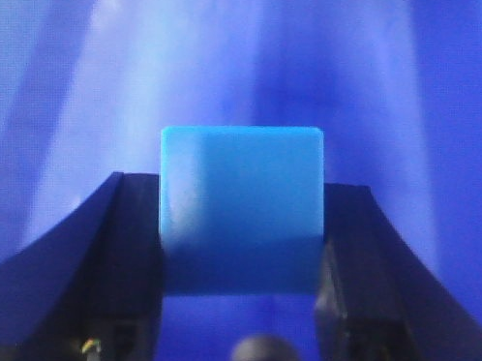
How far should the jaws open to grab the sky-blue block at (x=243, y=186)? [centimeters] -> I'd put it at 3.3 centimeters.
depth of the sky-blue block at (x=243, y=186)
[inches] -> Approximately 3.8 inches.
